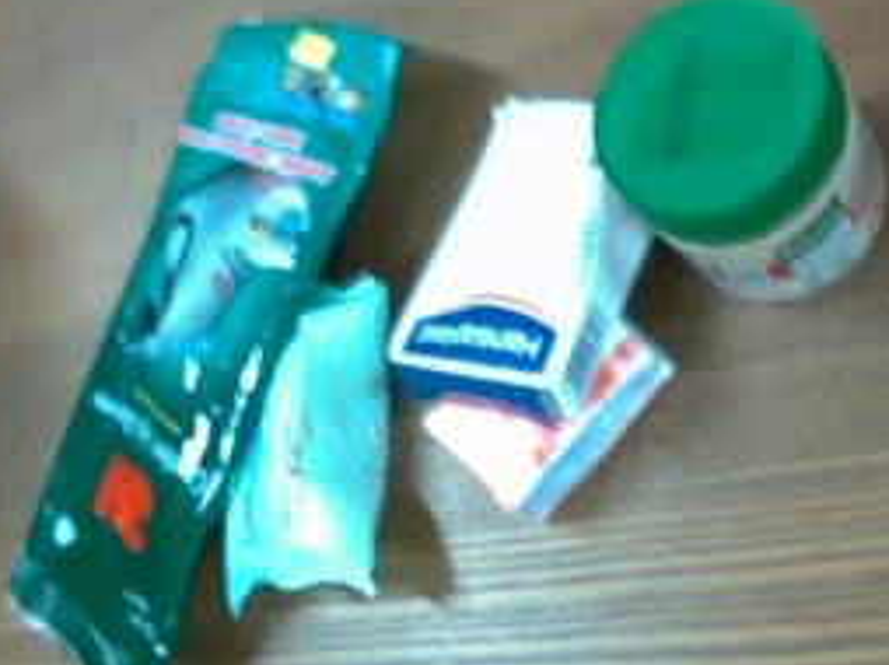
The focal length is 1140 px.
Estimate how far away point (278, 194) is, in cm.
45.0
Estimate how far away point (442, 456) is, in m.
0.431
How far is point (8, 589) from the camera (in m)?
0.547
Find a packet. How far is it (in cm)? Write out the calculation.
Location: (285, 127)
Opposite edges: (73, 651), (322, 27)
Size in the image = sqrt((322 - 73)**2 + (651 - 27)**2) = 672 px
Actual size ~ 28.4 cm
Depth = focal length * actual size / size in the image = 1140 * 28.4 / 672 = 48.2 cm
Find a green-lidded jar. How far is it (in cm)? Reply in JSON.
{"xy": [743, 162], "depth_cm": 29.8}
